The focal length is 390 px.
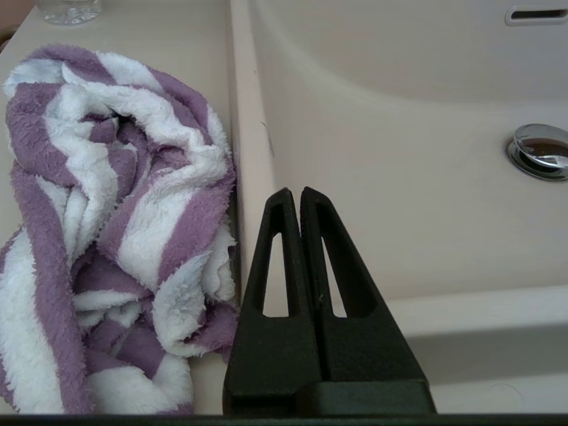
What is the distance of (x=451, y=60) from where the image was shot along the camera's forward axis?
0.415m

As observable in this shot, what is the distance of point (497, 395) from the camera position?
193 millimetres

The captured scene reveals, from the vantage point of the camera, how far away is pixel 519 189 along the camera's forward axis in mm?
365

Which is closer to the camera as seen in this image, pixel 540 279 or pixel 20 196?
pixel 20 196

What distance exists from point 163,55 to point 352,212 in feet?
0.783

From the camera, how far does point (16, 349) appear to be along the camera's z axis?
137 mm

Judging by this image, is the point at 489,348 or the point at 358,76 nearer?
the point at 489,348

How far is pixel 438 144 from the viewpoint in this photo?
400 mm

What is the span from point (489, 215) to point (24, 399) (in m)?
0.349

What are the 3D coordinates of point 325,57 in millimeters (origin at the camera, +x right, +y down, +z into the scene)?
(42, -161, 400)

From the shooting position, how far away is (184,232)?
161 mm

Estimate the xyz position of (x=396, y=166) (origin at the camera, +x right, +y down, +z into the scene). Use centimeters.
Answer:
(10.6, -4.4, 37.4)

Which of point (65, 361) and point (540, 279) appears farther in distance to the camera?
point (540, 279)

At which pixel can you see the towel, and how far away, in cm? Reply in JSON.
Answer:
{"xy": [108, 225], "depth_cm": 17.5}

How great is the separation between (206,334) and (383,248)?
0.184 metres

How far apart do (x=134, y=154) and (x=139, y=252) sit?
80 mm

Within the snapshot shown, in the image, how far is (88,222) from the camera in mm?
175

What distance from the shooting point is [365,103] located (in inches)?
16.67
